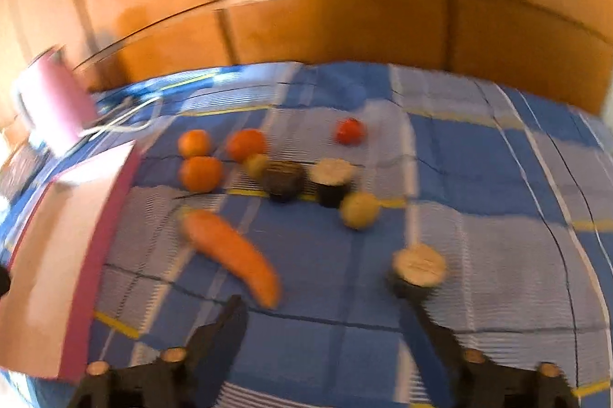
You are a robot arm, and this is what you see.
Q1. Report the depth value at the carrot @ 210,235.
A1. The depth is 19.2 cm.

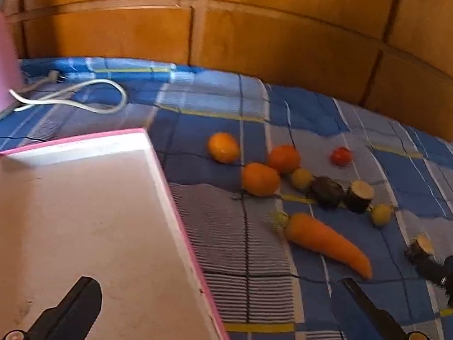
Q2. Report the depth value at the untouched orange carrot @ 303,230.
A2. The depth is 24.6 cm.

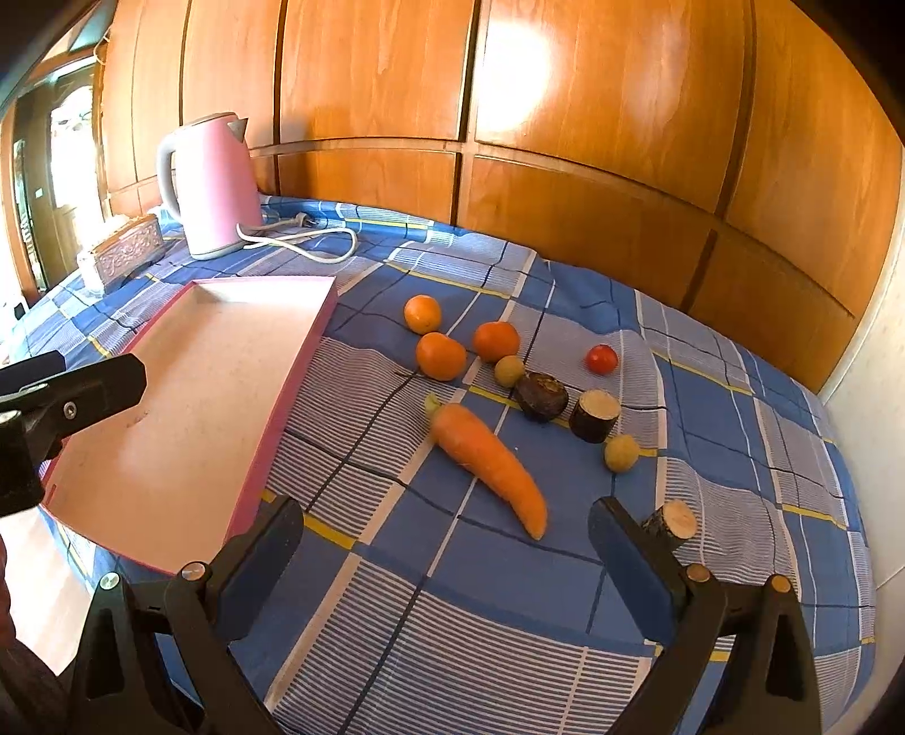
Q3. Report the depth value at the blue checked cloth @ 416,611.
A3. The depth is 14.7 cm.

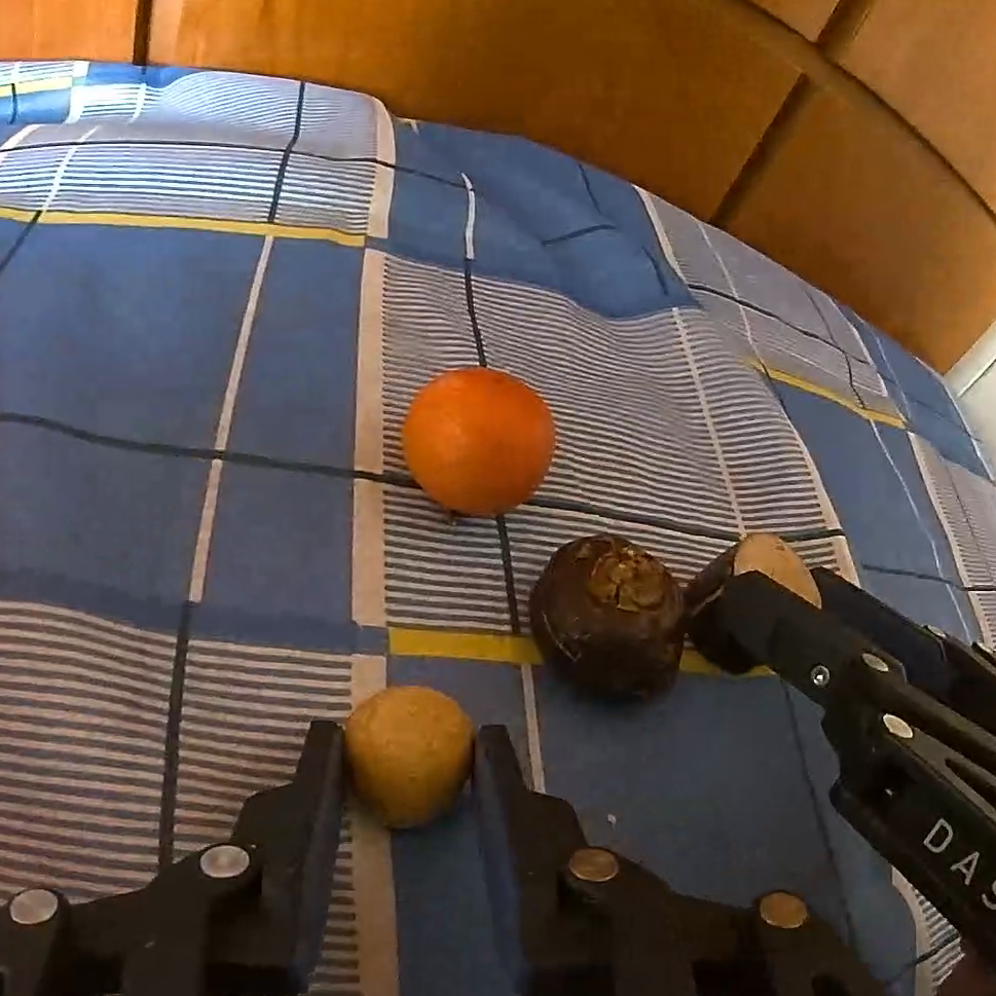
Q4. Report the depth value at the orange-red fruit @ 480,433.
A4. The depth is 14.5 cm.

